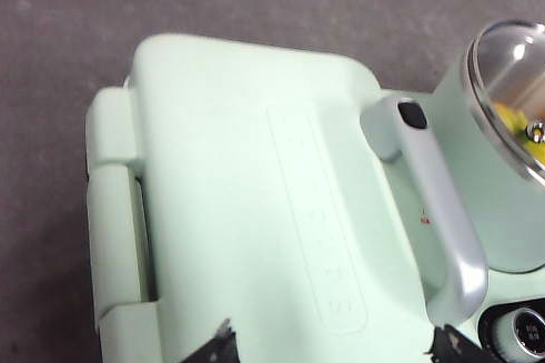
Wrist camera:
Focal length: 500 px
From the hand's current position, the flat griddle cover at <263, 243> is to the left.
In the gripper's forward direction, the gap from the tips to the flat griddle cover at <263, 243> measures 12.1cm.
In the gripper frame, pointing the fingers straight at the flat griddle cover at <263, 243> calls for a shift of 3.8cm left and 2.8cm down.
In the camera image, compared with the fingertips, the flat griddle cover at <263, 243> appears higher.
